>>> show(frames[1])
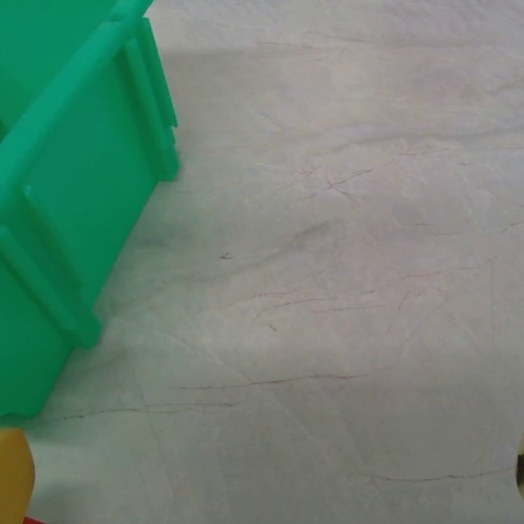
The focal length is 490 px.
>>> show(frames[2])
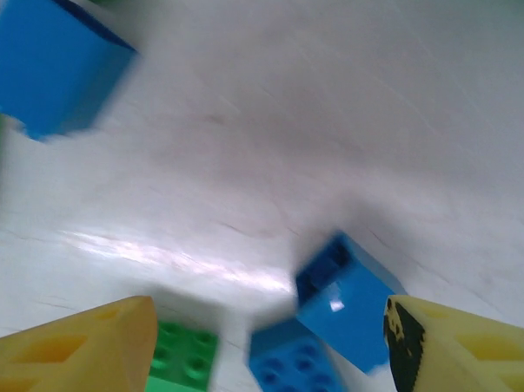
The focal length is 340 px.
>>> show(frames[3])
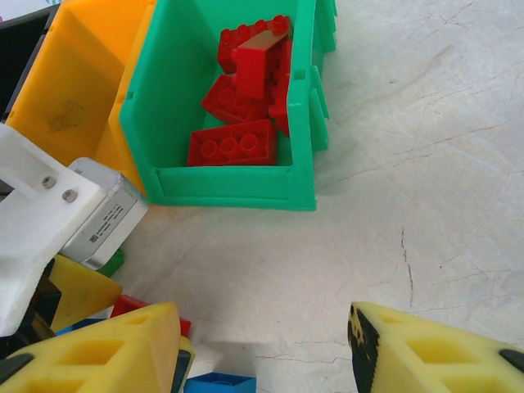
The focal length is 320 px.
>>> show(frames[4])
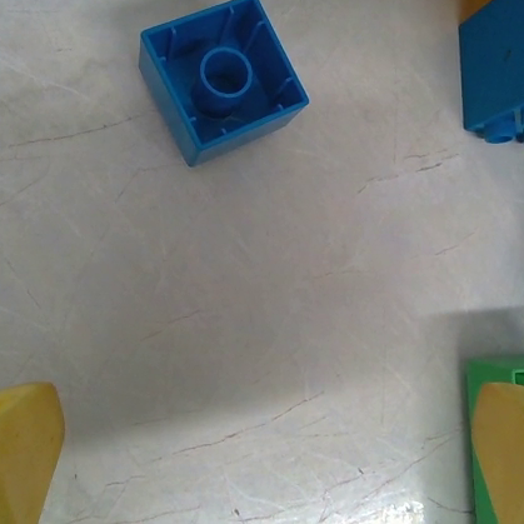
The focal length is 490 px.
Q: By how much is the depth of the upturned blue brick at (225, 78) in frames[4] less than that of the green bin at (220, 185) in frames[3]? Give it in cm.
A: 7.9 centimetres
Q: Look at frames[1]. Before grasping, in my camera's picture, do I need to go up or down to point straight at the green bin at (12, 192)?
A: Up
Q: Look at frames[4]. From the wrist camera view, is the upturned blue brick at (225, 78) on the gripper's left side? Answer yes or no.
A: Yes
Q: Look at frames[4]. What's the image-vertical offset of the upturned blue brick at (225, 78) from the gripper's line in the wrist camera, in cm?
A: Up: 5.1 centimetres
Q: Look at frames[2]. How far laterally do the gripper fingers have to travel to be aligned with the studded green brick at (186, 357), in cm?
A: Left: 3.5 centimetres
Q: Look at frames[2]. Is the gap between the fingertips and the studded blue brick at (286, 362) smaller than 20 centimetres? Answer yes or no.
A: Yes
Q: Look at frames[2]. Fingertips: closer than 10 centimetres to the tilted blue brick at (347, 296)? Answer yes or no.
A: Yes
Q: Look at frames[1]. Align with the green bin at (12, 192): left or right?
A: Left
